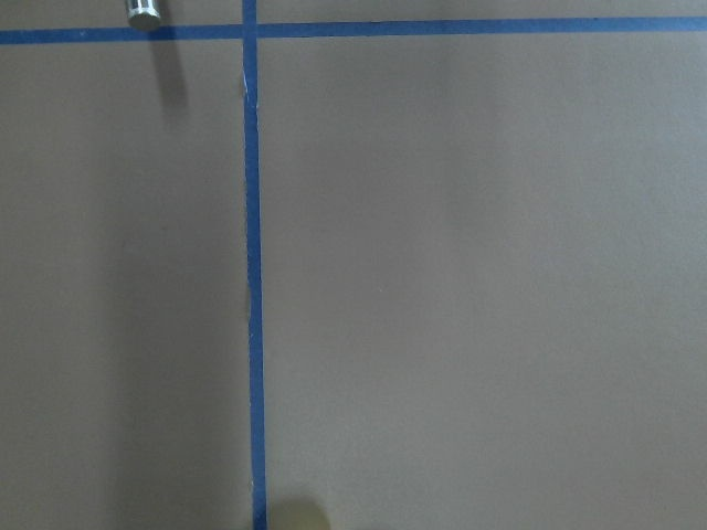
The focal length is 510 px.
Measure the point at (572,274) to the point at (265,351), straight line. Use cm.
22.6 cm
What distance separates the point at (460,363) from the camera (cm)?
36.5 cm
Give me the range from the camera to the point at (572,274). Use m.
0.366 m
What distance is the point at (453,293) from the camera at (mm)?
364 mm
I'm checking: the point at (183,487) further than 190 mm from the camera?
Yes
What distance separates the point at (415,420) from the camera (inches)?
14.3 in
